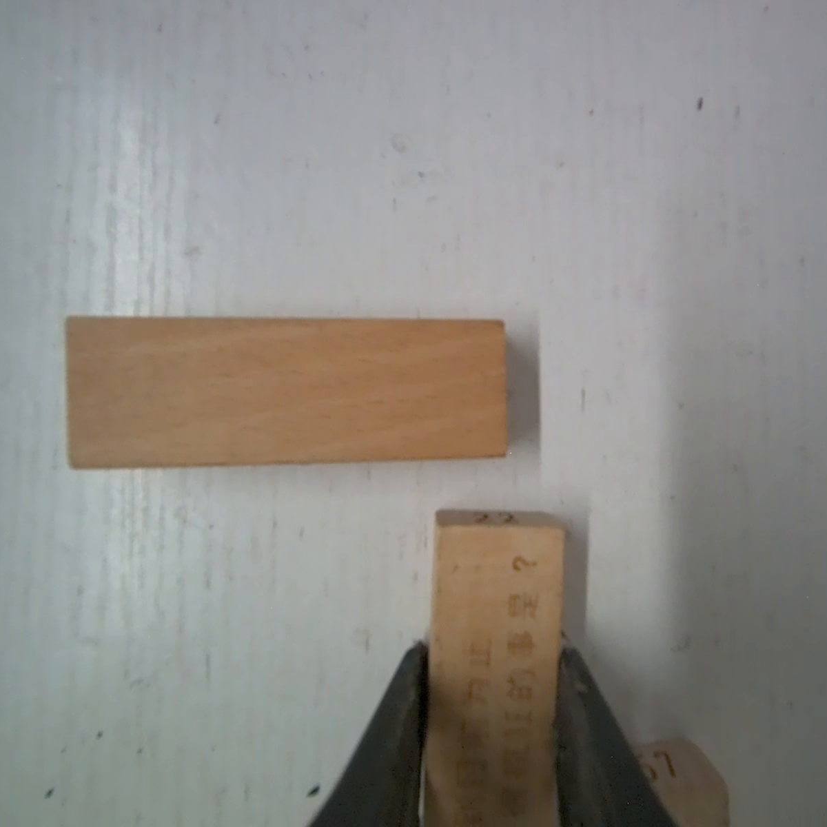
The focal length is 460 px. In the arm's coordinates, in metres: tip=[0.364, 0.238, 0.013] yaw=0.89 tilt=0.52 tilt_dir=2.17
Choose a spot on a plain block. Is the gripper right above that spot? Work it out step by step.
Plain block: pixel (285, 391)
Going straight down, the gripper lands at: (484, 677)
Error right in the picture: about -0.037 m
Error up in the picture: about 0.054 m
Picture right, in the arm's axes = (cos(yaw), sin(yaw)) = (cos(0.89), sin(0.89)) = (0.629, 0.777)
Picture up, in the arm's axes = (-sin(yaw), cos(yaw)) = (-0.777, 0.629)
Move = error right * picture right + error up * picture up = -0.037 * (0.629, 0.777) + 0.054 * (-0.777, 0.629) = (-0.065, 0.005) m
Target = tip + move = (0.364, 0.238) + (-0.065, 0.005) = (0.299, 0.243) m
Length of the move = sqrt((-0.065)^2 + 0.005^2) = 0.065 m
Lined up (within 0.02 m)? 0.065 >= 0.02, so no
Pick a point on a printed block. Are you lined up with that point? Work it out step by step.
Printed block: pixel (495, 594)
Going straight down, the gripper lands at: (484, 677)
Error right in the picture: about 0.001 m
Error up in the picture: about 0.018 m
Picture right, in the arm's axes = (cos(yaw), sin(yaw)) = (cos(0.89), sin(0.89)) = (0.629, 0.777)
Picture up, in the arm's axes = (-sin(yaw), cos(yaw)) = (-0.777, 0.629)
Move = error right * picture right + error up * picture up = 0.001 * (0.629, 0.777) + 0.018 * (-0.777, 0.629) = (-0.013, 0.012) m
Target = tip + move = (0.364, 0.238) + (-0.013, 0.012) = (0.351, 0.250) m
Length of the move = sqrt((-0.013)^2 + 0.012^2) = 0.018 m
Lined up (within 0.02 m)? 0.018 < 0.02, so yes
